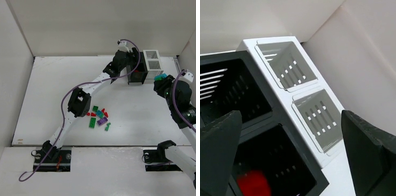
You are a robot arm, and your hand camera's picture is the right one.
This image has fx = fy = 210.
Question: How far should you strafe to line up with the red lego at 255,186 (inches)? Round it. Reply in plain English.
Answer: The side offset from the fingertips to the red lego at 255,186 works out to 2 inches to the left.

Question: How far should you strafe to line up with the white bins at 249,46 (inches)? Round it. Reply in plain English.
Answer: The side offset from the fingertips to the white bins at 249,46 works out to 2 inches to the left.

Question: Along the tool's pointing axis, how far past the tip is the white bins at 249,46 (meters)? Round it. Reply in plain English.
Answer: The gripper's remaining advance to be level with the white bins at 249,46 is 0.14 meters.

